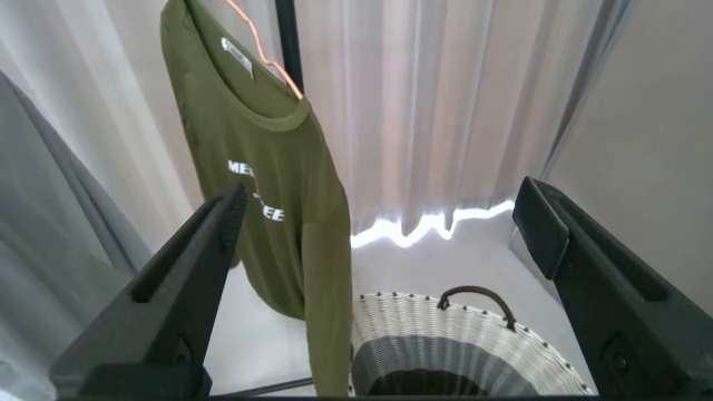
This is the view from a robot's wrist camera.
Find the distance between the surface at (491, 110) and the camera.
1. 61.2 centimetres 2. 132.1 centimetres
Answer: 2.
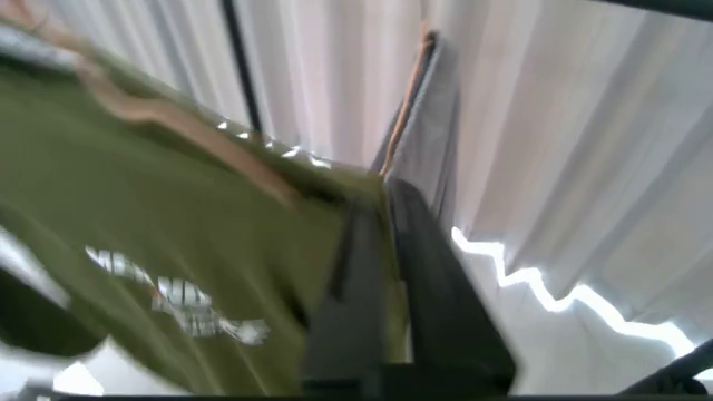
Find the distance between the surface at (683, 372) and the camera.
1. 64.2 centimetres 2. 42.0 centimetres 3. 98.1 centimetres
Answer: 2.
